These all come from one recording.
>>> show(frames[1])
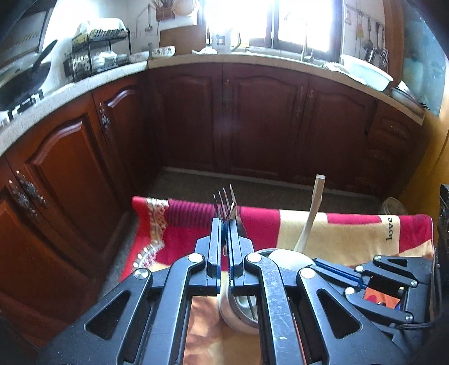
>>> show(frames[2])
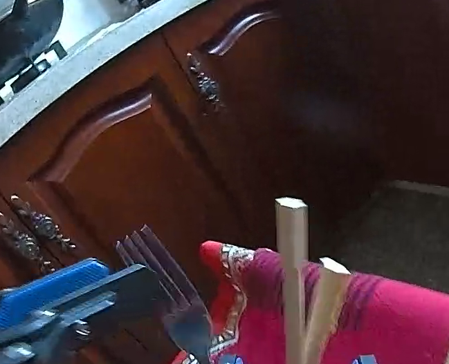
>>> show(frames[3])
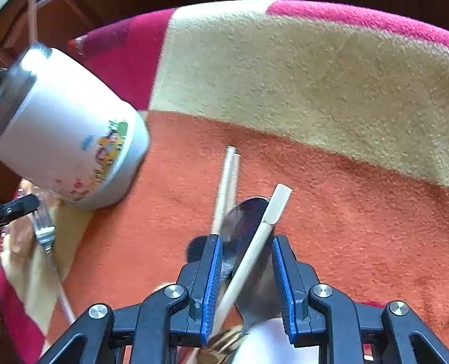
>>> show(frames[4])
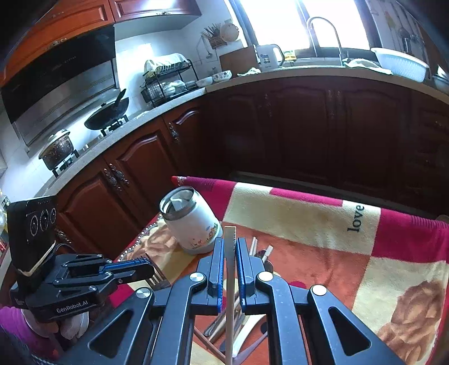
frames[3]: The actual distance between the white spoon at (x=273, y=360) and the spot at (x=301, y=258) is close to six centimetres.
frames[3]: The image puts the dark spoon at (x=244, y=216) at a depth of thirteen centimetres.
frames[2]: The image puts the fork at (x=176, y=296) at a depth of eighteen centimetres.
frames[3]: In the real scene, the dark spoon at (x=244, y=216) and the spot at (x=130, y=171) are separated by eleven centimetres, point to point.
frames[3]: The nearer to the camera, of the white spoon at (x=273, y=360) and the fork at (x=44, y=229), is the white spoon.
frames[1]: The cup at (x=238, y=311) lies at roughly twelve centimetres from the camera.
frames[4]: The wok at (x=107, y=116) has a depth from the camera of seventy-four centimetres.
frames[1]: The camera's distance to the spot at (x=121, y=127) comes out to sixty-six centimetres.
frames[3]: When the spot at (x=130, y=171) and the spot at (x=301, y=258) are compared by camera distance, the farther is the spot at (x=130, y=171).
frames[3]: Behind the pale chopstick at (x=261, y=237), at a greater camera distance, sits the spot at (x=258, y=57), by three centimetres.
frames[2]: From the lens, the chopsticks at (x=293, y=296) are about thirteen centimetres away.
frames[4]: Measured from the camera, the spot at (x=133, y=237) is eighty-seven centimetres away.
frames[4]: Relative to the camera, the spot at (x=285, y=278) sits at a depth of twenty-seven centimetres.
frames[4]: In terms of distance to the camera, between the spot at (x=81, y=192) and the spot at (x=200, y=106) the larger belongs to the spot at (x=200, y=106).
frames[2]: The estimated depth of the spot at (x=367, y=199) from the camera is one hundred seventeen centimetres.
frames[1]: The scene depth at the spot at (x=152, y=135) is ninety-five centimetres.
